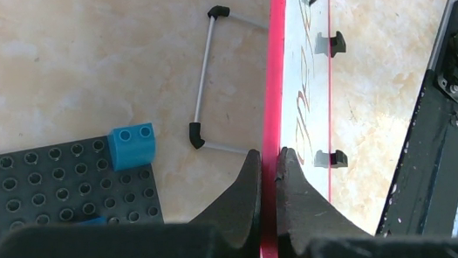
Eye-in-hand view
<question>Is the blue brick seen at 132,144's width bigger than 5 cm?</question>
<answer>No.</answer>
<question>Camera-to-dark studded baseplate seen at 36,184 range in cm? Just the number.</question>
<answer>28.2</answer>
<question>Depth reading at the blue brick seen at 132,144 in cm? Just the number.</question>
<answer>29.9</answer>
